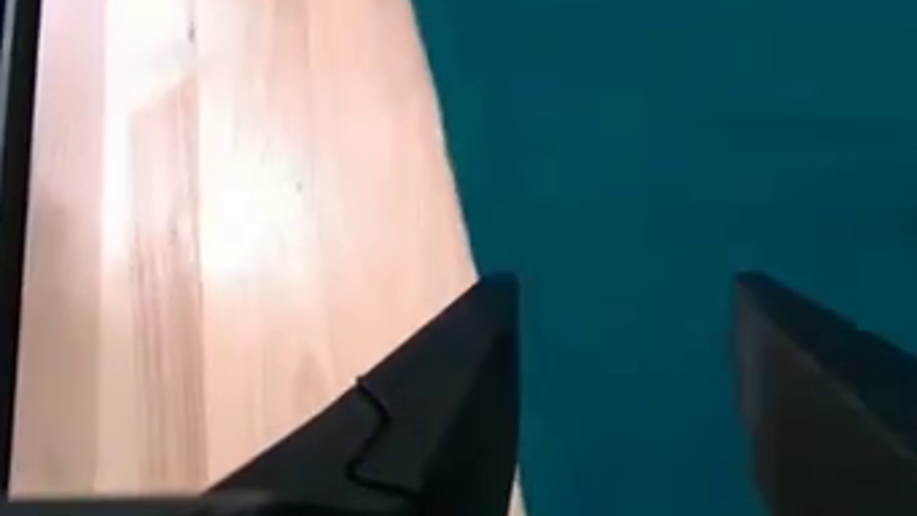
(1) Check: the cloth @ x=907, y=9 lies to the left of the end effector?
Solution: No
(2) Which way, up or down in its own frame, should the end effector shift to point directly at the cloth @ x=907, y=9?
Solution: Up
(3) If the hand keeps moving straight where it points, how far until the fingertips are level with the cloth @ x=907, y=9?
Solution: 2.3in
